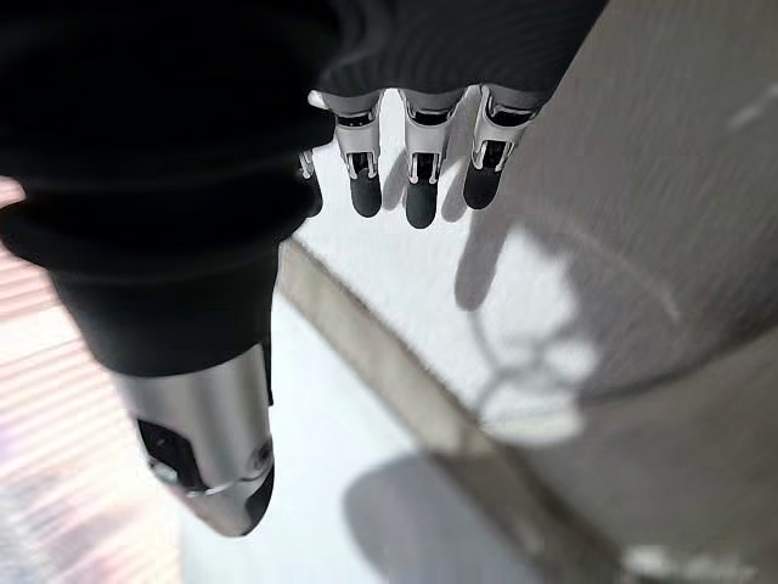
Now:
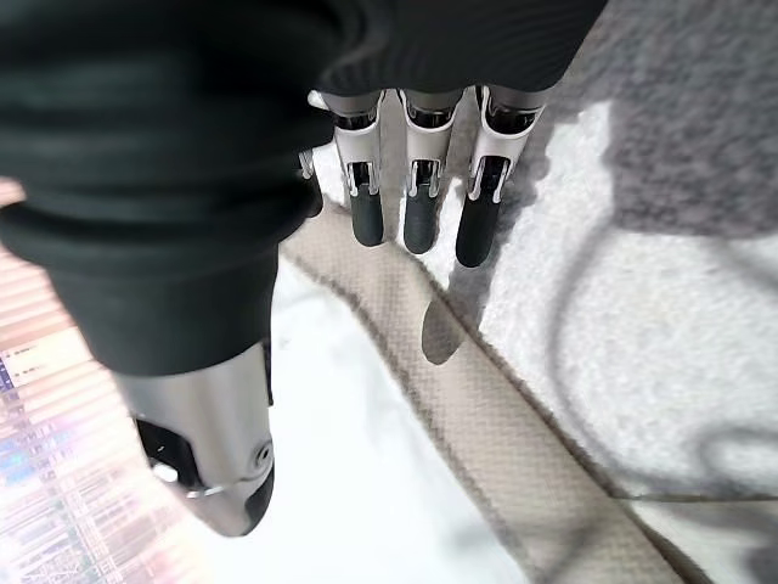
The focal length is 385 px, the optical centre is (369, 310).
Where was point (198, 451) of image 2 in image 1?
on the gripper
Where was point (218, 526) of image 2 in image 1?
on the gripper
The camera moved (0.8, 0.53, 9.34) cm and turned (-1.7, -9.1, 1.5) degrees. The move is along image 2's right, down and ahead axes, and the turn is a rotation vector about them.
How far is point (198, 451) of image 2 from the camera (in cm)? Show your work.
In image 1: it moves with the camera, so can't triangulate
Depth ≈ 6.8 cm
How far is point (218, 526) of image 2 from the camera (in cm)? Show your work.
In image 1: it moves with the camera, so can't triangulate
Depth ≈ 8.1 cm
